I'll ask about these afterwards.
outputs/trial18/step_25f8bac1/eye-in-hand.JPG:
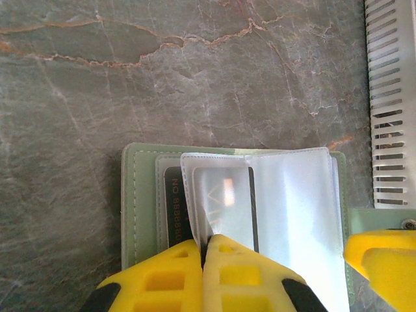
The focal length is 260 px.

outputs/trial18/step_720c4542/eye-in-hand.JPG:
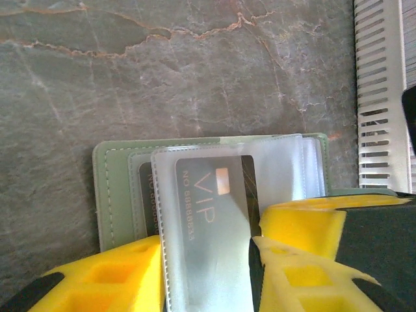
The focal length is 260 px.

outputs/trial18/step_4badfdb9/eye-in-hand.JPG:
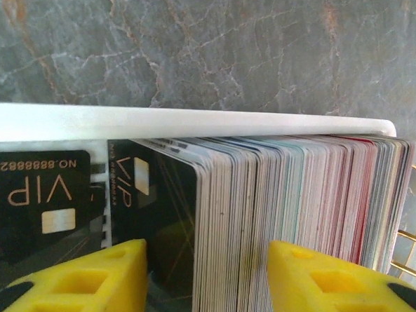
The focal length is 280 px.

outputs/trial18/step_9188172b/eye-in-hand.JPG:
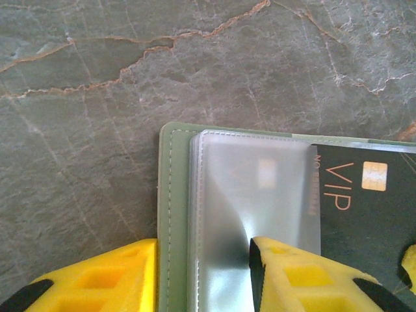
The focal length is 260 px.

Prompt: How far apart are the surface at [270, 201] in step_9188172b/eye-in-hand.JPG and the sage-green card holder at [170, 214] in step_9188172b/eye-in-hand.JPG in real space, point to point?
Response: 37 millimeters

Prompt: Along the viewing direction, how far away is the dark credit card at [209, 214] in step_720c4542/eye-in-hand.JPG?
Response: 102 millimeters

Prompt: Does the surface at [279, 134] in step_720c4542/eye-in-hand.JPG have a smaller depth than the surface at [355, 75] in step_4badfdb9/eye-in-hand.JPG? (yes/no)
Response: Yes

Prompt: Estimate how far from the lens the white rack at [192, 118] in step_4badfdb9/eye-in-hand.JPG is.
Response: 84 millimeters

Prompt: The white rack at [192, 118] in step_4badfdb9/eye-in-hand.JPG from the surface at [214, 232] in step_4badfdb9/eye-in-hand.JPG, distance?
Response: 35 millimeters

